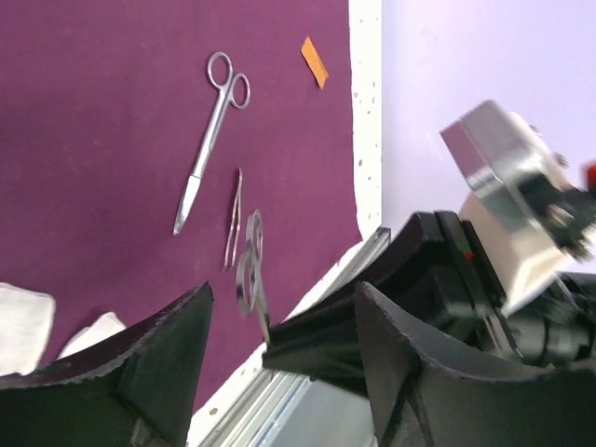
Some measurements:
> Check if point [111, 258] is closer to camera than point [386, 413]. Return a boolean.
False
> For my depth test, please say which of point [33, 67] and point [396, 313] is the farther object.
point [33, 67]
> For this image, determine the depth of point [480, 227]. [millimeters]
171
